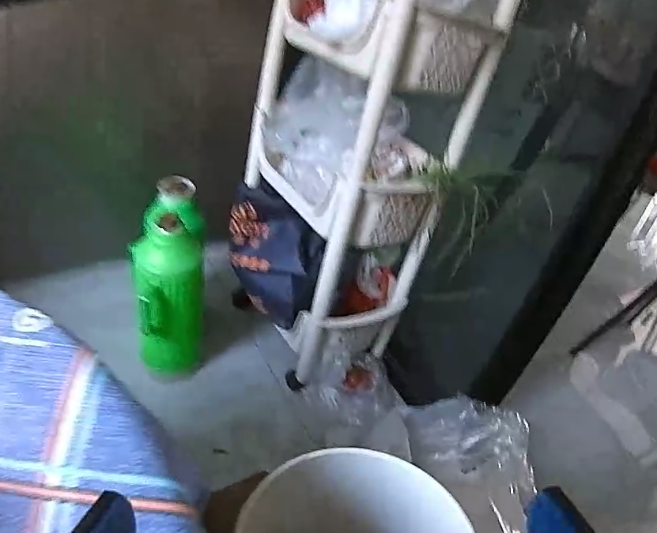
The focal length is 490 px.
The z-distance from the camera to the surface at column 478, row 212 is 79 centimeters.
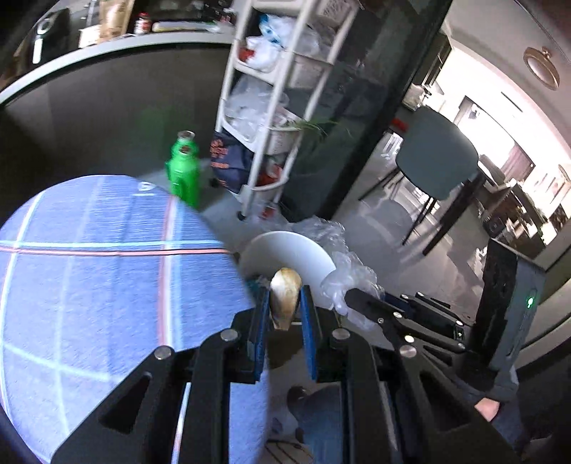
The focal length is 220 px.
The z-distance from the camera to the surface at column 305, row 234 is 94 centimeters.
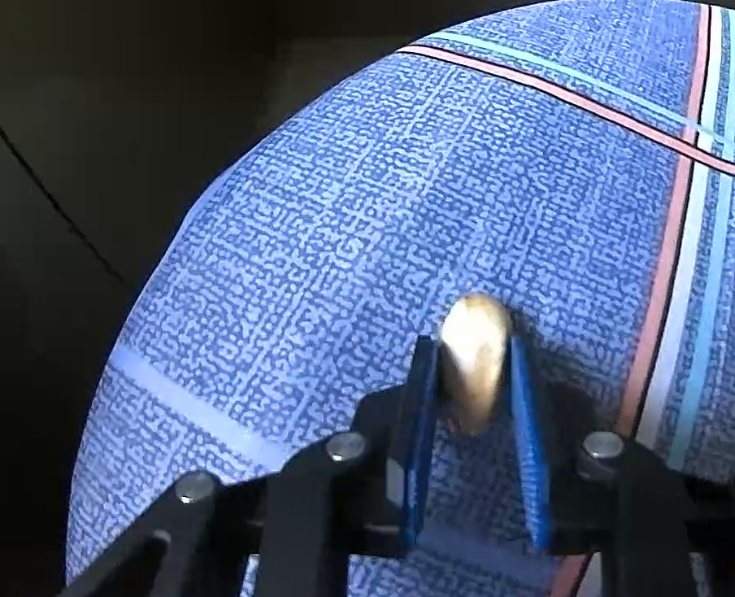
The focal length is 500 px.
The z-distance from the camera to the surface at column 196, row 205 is 17 centimeters.
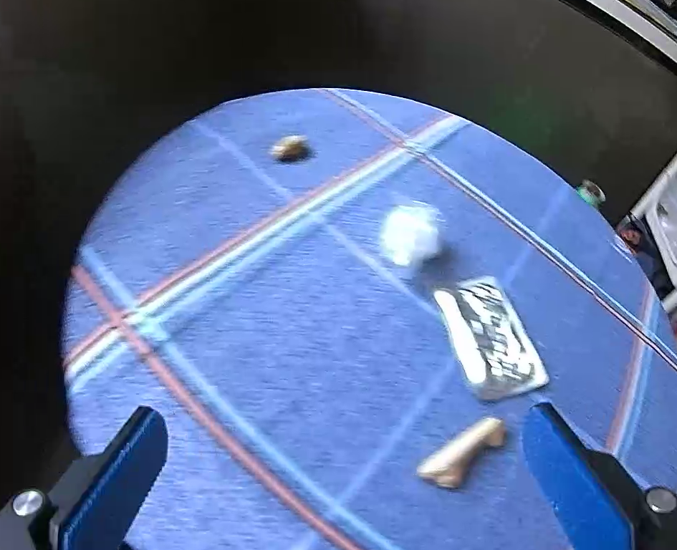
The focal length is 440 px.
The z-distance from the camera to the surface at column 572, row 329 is 35 centimeters.
